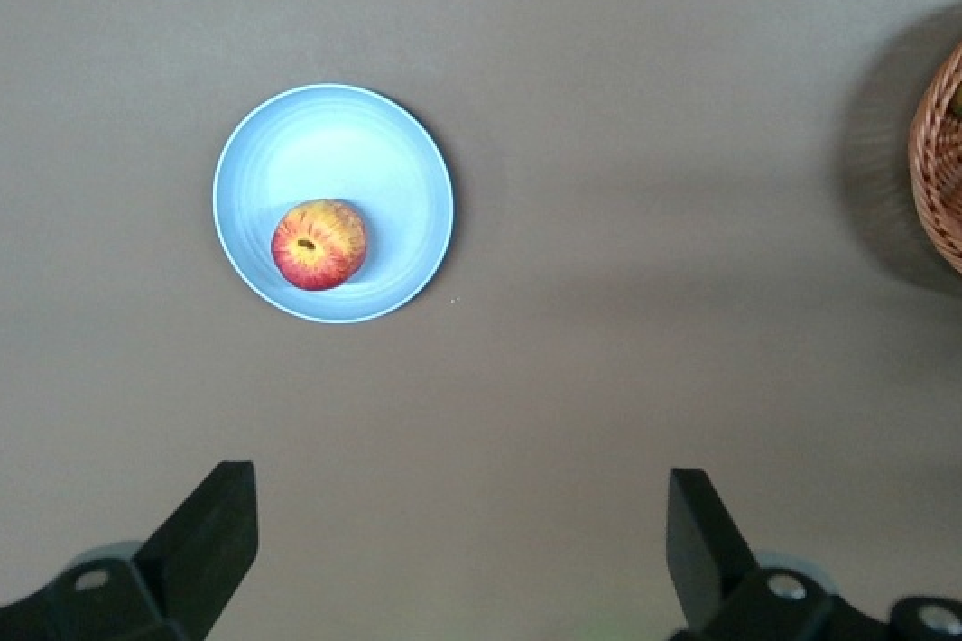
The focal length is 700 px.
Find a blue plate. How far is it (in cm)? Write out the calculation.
Pixel: (347, 145)
Edges: (213, 204), (452, 204)
Apparent size = 452 − 213 = 239 px
True size ≈ 19.8 cm
Depth = focal length × true size ÷ apparent size = 700 × 19.8 ÷ 239 = 58.0 cm
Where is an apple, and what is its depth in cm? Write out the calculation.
Pixel: (318, 237)
Edges: (271, 244), (365, 244)
Apparent size = 365 − 271 = 94 px
True size ≈ 7.3 cm
Depth = focal length × true size ÷ apparent size = 700 × 7.3 ÷ 94 = 54.4 cm
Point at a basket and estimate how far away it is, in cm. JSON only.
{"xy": [957, 159], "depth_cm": 57.7}
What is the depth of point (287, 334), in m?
0.621
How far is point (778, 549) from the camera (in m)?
0.653
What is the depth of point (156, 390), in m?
0.633
